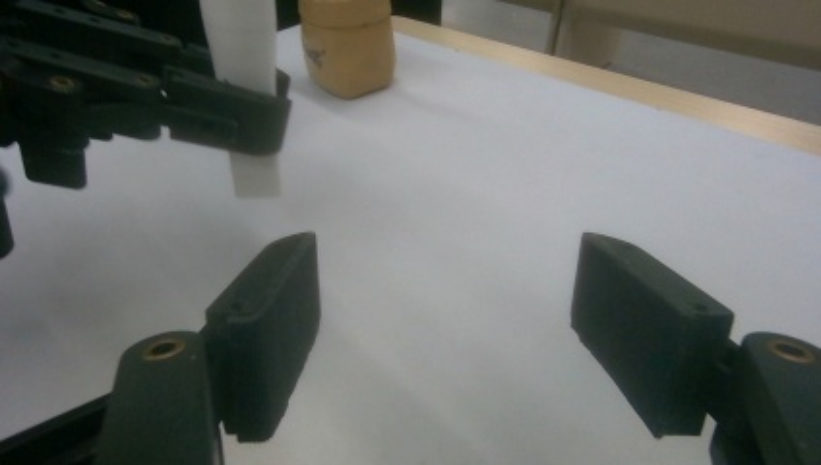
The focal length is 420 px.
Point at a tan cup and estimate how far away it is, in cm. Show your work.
Position in the image: (349, 49)
Opposite edges: (304, 49), (394, 49)
Apparent size = 394 − 304 = 90 px
Actual size ≈ 7.3 cm
Distance = focal length × actual size / apparent size = 420 × 7.3 / 90 = 34.1 cm
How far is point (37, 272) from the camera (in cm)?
22.2
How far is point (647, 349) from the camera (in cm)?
7.6
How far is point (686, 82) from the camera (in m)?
1.866
